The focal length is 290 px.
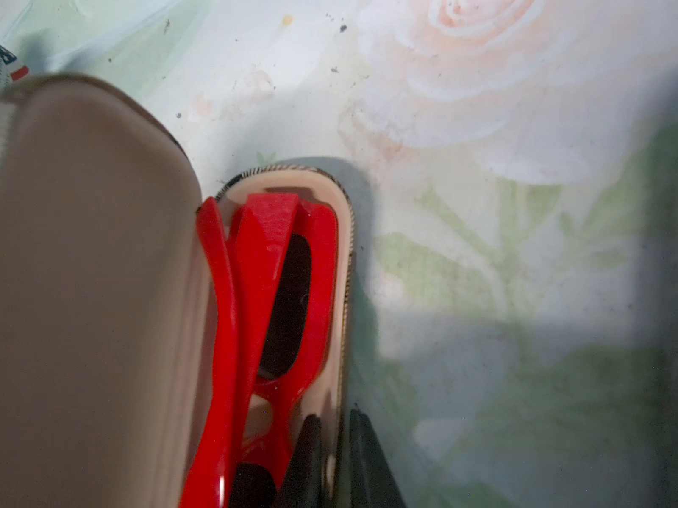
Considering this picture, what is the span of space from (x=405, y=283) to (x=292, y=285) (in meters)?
0.042

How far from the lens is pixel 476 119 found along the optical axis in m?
0.110

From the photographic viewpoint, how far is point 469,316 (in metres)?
0.098

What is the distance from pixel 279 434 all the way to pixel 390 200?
8.6cm

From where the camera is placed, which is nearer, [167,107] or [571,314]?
[571,314]

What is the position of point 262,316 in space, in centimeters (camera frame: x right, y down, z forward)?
(-2.3, 1.7, 8.3)

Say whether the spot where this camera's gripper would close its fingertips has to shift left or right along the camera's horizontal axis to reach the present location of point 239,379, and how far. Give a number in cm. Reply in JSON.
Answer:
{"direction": "left", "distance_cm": 2.6}

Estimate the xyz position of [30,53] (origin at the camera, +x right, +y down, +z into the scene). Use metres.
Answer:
(-0.234, -0.142, 0.214)

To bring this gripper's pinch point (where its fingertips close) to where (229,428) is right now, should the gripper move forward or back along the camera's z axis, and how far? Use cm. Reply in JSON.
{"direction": "back", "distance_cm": 1.9}

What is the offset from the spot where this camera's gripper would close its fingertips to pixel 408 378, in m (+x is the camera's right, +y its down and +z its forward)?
(0.026, -0.012, 0.006)

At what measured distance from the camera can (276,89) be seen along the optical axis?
14.1 centimetres

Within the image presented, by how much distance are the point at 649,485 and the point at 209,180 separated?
18.8 centimetres

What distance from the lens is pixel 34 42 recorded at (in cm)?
21.5

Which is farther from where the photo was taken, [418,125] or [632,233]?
[418,125]

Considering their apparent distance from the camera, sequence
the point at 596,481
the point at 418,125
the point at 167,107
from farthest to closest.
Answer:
the point at 167,107
the point at 418,125
the point at 596,481

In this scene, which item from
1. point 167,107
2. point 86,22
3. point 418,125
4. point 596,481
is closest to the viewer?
point 596,481

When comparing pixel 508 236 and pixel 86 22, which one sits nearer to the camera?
pixel 508 236

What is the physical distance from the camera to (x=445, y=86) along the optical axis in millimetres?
116

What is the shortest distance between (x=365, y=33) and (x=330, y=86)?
0.027m

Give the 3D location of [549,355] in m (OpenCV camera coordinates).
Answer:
(0.066, 0.030, 0.090)

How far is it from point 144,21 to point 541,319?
10.25 inches

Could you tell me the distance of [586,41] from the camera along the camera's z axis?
105mm

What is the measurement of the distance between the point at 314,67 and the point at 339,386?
0.130 m

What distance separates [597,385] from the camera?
8.5cm

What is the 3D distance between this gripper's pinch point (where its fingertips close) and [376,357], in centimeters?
2.5

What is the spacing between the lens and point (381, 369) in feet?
0.338

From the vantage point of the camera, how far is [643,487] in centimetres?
7.8
